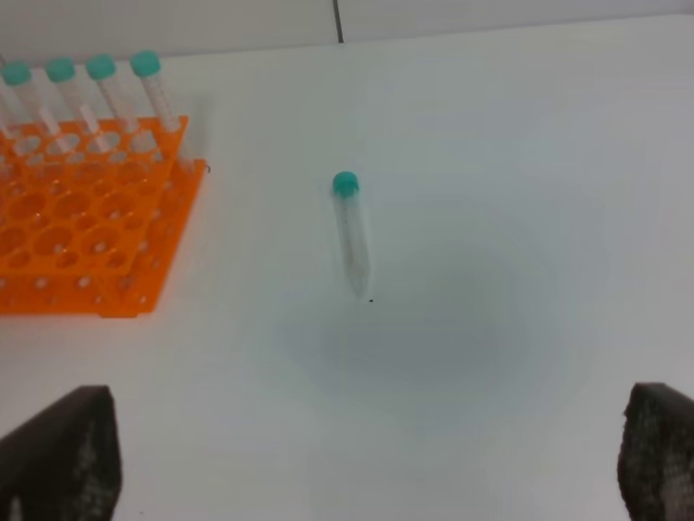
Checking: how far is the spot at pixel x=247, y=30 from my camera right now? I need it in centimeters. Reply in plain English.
Along the camera's viewing axis, the spot at pixel x=247, y=30 is 70.6 cm out.
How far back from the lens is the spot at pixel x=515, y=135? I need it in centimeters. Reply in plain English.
The estimated depth of the spot at pixel x=515, y=135 from the camera is 57.0 cm.
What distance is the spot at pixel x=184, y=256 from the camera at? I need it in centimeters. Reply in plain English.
Along the camera's viewing axis, the spot at pixel x=184, y=256 is 51.9 cm out.
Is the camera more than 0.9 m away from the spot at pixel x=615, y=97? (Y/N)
N
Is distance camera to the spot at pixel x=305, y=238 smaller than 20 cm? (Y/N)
N
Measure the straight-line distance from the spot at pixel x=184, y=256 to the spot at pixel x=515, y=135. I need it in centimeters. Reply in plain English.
The segment joining the spot at pixel x=184, y=256 and the spot at pixel x=515, y=135 has a length of 29.9 cm.
